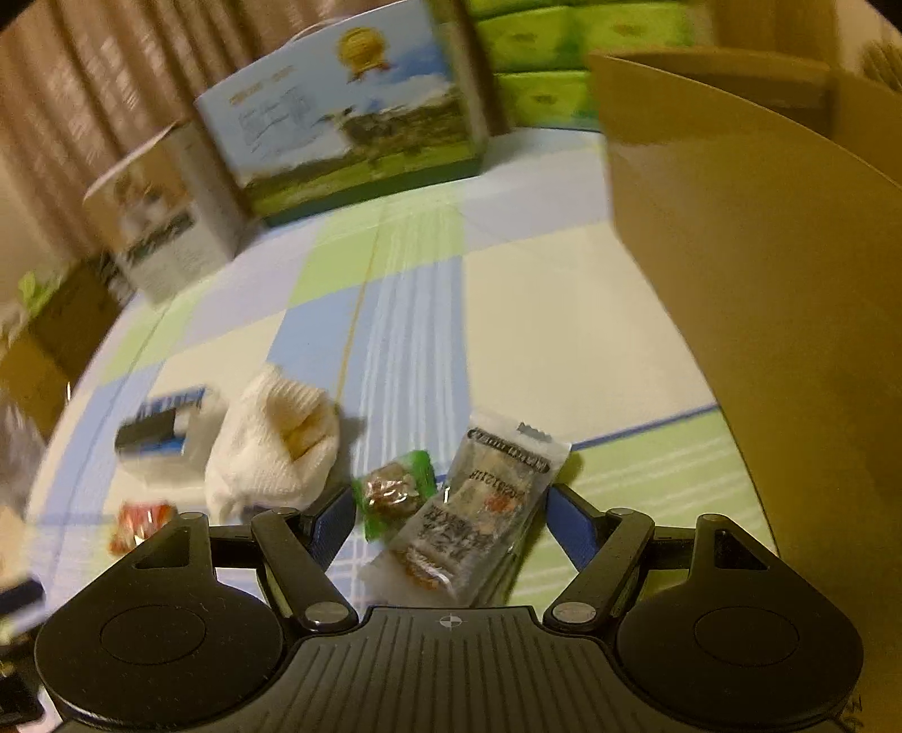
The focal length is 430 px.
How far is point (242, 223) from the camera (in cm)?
47.4
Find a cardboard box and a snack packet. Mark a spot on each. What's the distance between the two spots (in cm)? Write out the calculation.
Cardboard box: pixel (164, 210), depth ≈ 36.0 cm
Snack packet: pixel (443, 556), depth ≈ 12.7 cm
Difference across the image ≈ 40.2 cm
Depth difference = 36.0 − 12.7 = 23.3 cm
Straight-line distance = √(difference across the image² + depth difference²) = √(40.2² + 23.3²) = 46.5 cm
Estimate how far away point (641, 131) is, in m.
0.15
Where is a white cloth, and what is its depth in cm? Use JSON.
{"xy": [274, 454], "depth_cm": 15.7}
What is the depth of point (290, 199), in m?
0.42
